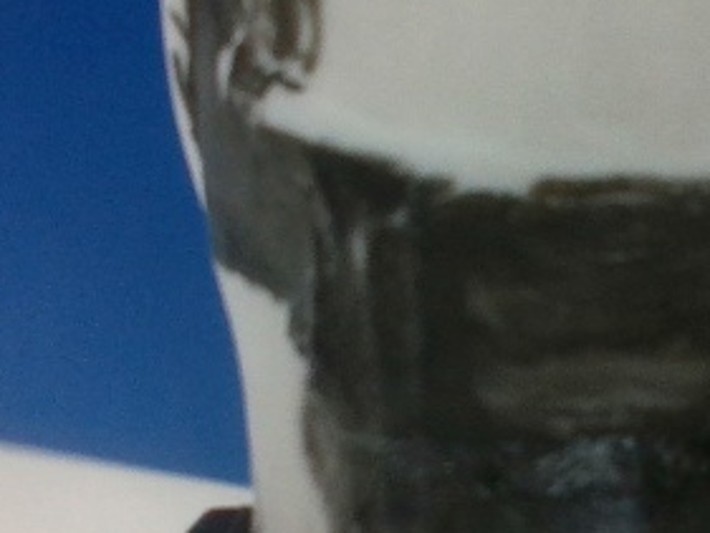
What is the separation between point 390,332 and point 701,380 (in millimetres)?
20

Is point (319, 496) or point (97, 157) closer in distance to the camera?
point (319, 496)

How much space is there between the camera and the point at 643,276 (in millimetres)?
67

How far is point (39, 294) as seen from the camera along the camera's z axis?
0.548ft

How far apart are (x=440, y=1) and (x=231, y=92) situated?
1.6 cm

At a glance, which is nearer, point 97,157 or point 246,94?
point 246,94

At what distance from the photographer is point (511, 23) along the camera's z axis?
0.208 feet

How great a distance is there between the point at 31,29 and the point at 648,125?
10.7 cm

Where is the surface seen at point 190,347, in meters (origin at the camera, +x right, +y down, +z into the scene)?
(-0.024, 0.012, 0.171)

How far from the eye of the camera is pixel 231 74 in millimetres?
73

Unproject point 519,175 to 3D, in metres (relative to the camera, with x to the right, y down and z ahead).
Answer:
(0.009, -0.005, 0.065)

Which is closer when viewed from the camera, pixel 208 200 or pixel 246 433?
pixel 208 200

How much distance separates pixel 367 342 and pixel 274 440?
13 mm

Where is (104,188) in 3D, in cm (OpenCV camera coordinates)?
(-3.4, -1.1, 16.1)

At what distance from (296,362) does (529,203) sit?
0.02m

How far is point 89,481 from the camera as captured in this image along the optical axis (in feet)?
0.59

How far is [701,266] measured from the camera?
0.07 m

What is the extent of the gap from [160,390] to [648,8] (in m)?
0.12

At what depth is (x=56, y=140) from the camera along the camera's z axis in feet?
0.52

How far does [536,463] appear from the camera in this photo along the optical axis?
2.72 inches

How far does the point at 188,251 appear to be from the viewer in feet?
0.54
